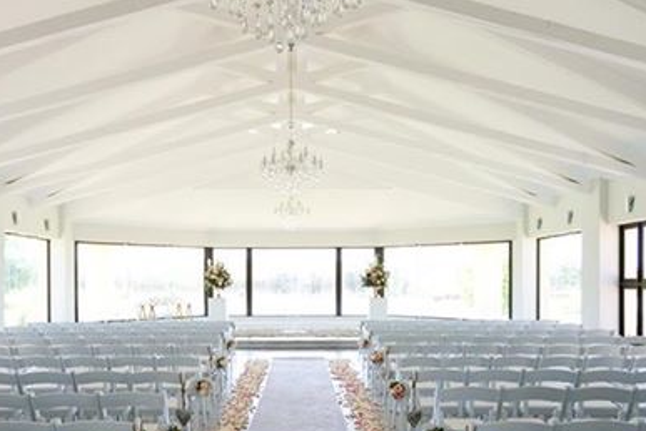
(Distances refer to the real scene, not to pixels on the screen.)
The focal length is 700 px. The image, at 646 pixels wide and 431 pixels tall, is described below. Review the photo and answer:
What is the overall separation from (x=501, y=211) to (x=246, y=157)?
6279mm

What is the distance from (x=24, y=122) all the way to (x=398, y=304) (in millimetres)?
11891

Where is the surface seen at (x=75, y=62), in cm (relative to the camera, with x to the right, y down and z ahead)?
(-302, -185, 854)

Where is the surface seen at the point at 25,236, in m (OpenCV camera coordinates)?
(-6.20, 0.44, 14.26)

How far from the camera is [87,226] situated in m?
17.0

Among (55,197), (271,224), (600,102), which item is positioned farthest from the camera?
(271,224)

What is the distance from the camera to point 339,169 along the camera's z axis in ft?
54.0

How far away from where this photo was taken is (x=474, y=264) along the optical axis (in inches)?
727

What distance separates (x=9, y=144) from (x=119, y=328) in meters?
3.29

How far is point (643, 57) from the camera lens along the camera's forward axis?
6662mm

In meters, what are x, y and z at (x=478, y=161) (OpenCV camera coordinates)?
(2.82, -0.97, 13.00)

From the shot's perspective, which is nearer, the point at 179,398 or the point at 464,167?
the point at 179,398

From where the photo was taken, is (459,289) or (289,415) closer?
(289,415)

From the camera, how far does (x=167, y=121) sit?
10.7 metres

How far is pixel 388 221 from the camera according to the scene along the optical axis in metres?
18.6

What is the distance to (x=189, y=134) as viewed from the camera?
505 inches

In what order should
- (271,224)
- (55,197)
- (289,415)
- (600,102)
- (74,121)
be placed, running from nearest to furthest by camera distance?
(289,415) → (600,102) → (74,121) → (55,197) → (271,224)

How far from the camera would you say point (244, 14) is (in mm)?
4801

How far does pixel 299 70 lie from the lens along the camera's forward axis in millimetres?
10306

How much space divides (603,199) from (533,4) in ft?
21.5

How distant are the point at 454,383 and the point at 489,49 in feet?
14.3

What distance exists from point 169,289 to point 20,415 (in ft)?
44.9

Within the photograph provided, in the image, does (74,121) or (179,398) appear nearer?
(179,398)
